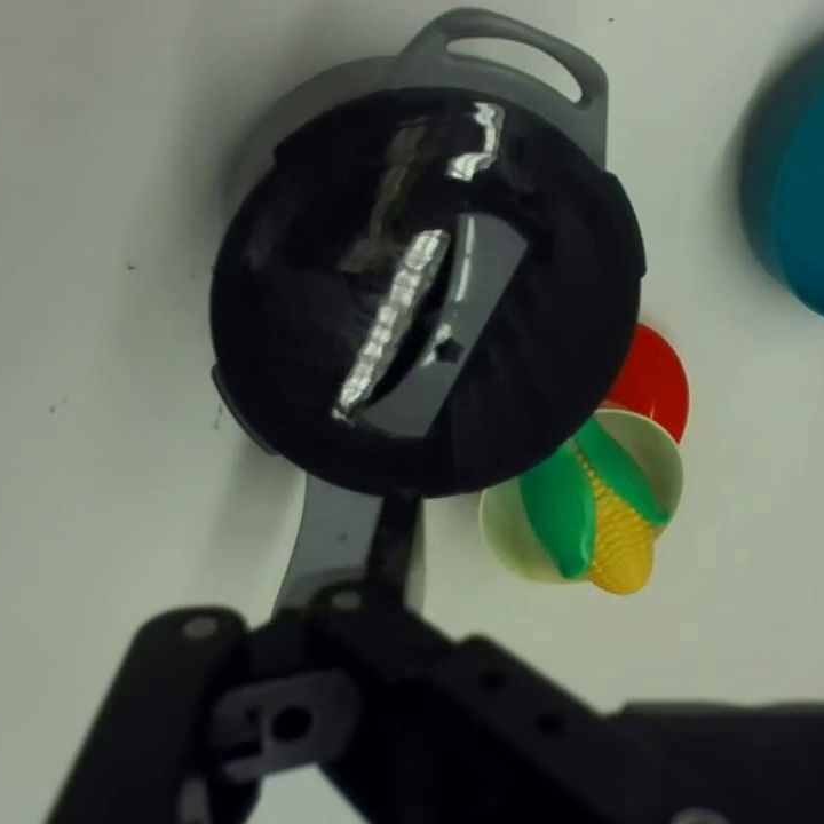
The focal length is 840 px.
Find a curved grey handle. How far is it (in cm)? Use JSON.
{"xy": [429, 66], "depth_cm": 18.9}
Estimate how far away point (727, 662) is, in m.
0.45
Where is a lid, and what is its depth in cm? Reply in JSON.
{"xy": [425, 164], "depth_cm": 19.1}
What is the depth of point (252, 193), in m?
0.19
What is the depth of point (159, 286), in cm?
27.8
